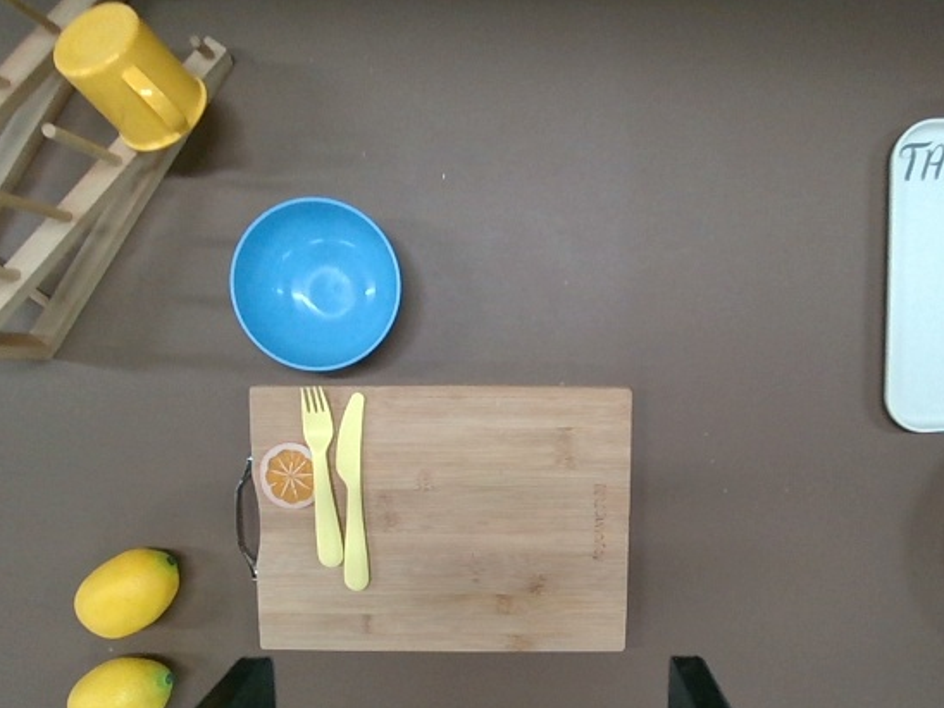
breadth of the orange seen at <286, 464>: 0.045 m.
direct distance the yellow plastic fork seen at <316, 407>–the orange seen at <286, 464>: 0.056 m.
